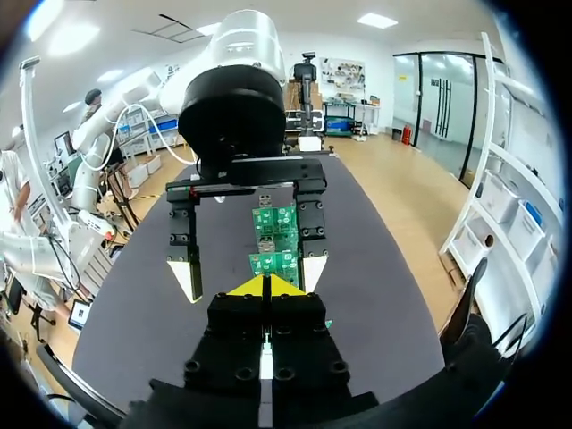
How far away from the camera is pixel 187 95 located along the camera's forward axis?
0.283ft

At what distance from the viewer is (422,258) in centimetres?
106.9

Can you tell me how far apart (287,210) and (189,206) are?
4.92 inches

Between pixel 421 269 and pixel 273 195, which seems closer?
pixel 273 195

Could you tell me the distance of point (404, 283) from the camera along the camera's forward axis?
26.6 centimetres

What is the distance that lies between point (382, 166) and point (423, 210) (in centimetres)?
105.0

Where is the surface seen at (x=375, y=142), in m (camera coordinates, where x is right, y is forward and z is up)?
(2.060, 3.278, 1.344)

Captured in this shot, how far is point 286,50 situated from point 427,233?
390.3cm

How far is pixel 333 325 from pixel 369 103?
4.526m

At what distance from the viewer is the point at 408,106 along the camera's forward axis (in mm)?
2948

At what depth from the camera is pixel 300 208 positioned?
146 mm

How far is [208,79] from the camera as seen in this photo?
0.266 ft

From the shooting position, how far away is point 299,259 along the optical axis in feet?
0.481

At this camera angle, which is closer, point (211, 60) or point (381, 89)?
point (211, 60)

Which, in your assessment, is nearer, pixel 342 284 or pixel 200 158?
pixel 200 158

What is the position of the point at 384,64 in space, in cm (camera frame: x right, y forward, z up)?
(253.0, 280.7, 330.3)

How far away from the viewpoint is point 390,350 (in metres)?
0.176
